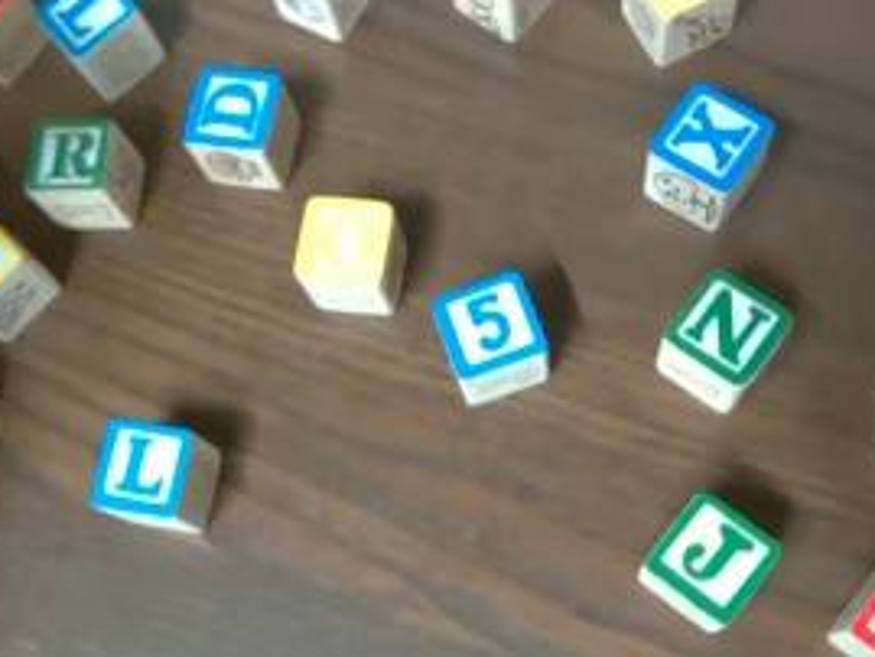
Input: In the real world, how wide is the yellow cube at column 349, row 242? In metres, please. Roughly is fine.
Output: roughly 0.04 m
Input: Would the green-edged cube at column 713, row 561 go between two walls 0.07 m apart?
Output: yes
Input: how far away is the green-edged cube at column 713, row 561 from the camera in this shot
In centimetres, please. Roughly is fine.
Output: roughly 31 cm
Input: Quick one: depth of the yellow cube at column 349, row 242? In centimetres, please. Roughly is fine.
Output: roughly 35 cm
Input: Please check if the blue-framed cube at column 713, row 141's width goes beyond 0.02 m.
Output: yes
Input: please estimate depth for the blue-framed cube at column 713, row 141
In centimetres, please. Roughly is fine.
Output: roughly 34 cm
